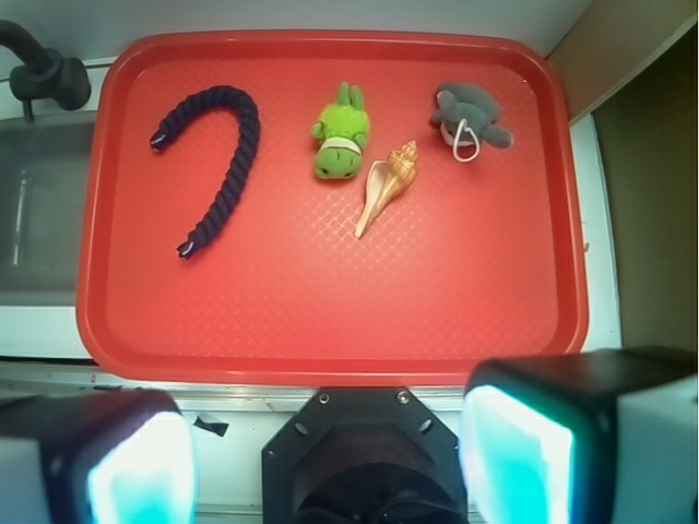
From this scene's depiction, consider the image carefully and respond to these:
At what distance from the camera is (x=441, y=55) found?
33.3 cm

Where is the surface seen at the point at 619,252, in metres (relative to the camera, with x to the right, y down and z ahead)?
(0.264, -0.013, 0.313)

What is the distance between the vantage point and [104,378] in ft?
0.987

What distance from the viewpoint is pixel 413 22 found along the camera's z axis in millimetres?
320

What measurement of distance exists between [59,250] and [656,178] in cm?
52.1

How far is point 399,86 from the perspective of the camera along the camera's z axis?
0.332 metres

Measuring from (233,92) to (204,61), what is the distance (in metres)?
0.051

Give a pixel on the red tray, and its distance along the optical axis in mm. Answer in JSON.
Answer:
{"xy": [328, 311], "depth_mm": 303}

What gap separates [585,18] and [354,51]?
0.680 feet

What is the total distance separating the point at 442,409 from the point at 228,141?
0.974 feet

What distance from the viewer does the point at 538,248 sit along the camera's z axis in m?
0.313

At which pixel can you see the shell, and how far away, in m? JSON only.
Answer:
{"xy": [389, 189], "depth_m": 0.302}

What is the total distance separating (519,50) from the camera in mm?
326

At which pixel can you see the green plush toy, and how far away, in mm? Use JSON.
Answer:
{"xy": [340, 144], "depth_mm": 296}

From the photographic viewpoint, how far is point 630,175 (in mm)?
299

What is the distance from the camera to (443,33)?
33.0 centimetres

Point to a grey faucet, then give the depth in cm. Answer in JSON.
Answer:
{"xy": [45, 70], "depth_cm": 28.9}

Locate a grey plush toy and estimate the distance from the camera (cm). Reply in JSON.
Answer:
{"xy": [470, 119], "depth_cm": 29.0}

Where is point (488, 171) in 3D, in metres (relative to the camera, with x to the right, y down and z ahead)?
(0.142, -0.087, 0.322)

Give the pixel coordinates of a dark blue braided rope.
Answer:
(247, 141)
